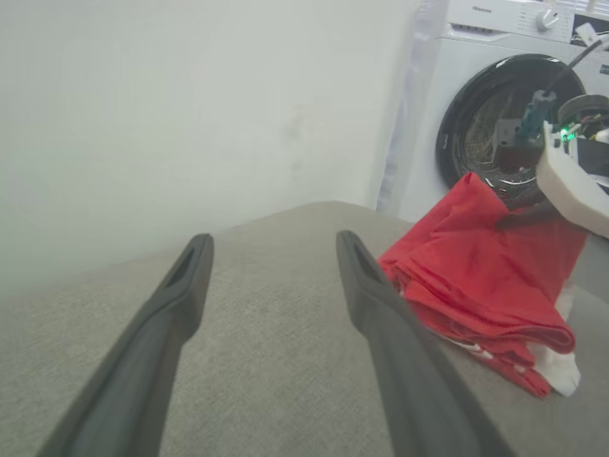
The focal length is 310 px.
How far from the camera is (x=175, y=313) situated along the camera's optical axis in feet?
0.256

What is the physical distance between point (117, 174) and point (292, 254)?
318 millimetres

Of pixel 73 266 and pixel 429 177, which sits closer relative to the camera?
pixel 73 266

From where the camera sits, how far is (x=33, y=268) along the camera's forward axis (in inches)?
17.01

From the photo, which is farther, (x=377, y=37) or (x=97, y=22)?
(x=377, y=37)

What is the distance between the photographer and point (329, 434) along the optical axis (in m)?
0.197

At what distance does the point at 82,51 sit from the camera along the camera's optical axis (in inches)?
15.34

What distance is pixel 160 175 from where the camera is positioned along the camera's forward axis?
533 millimetres

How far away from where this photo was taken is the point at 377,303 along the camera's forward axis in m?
0.076

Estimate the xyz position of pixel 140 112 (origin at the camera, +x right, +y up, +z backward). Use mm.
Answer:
(-260, 185, -473)

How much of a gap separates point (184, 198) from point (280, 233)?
23.7 centimetres

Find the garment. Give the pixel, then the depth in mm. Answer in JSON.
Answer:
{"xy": [476, 285], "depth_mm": 290}

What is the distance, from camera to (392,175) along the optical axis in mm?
1106

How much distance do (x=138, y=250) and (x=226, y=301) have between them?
1.097ft

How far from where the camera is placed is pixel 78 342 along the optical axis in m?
0.234

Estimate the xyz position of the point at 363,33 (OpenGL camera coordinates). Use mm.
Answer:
(157, 516, -802)

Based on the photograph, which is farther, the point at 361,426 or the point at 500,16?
the point at 500,16

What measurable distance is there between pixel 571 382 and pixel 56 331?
424 mm
